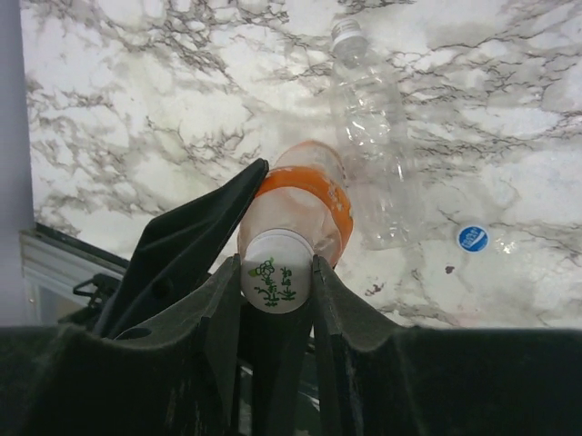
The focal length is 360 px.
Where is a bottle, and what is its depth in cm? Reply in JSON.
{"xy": [297, 217], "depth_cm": 15.7}
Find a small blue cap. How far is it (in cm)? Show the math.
Position in the image: (471, 238)
Edges: (472, 225), (472, 252)
Size in pixels = 252 - 225 = 27 px
Actual size ≈ 2.5 cm
Distance = focal length * actual size / size in pixels = 360 * 2.5 / 27 = 33.3 cm
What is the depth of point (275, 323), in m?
0.194
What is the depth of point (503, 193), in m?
0.328
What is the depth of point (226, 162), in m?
0.436
